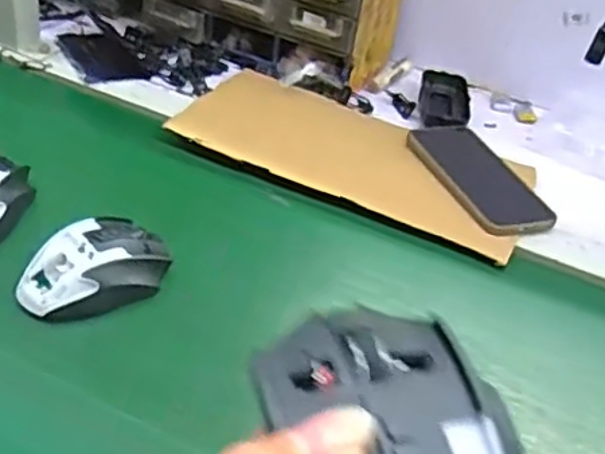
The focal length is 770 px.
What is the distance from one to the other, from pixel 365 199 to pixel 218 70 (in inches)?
10.82

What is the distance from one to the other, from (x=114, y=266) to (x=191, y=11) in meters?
0.419

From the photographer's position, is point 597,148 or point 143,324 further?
point 597,148

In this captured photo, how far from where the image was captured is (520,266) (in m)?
0.676

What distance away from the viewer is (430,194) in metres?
0.712

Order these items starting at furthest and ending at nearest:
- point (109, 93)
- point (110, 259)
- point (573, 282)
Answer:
point (109, 93) → point (573, 282) → point (110, 259)

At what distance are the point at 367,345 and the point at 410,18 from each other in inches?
33.31

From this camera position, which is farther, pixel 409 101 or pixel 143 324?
pixel 409 101

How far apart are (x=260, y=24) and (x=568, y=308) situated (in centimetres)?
45.3

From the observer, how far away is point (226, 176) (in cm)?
73.4

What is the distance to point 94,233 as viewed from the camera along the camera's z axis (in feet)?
1.879

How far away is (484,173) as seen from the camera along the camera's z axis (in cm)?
76.4

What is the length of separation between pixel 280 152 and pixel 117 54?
0.871ft

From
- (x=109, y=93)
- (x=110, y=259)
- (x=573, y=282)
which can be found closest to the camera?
(x=110, y=259)

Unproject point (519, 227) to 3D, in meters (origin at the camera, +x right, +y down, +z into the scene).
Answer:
(0.194, 0.001, 0.705)

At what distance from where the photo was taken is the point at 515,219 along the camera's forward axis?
714mm

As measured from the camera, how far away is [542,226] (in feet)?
2.342

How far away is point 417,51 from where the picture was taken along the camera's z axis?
0.996 m

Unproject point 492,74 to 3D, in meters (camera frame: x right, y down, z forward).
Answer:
(0.230, -0.185, 0.958)

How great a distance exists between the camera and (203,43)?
2.961 feet

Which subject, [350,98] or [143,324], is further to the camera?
[350,98]

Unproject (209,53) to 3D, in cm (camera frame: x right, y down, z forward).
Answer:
(-10.9, -20.3, 90.1)

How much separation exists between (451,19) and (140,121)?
0.421 metres
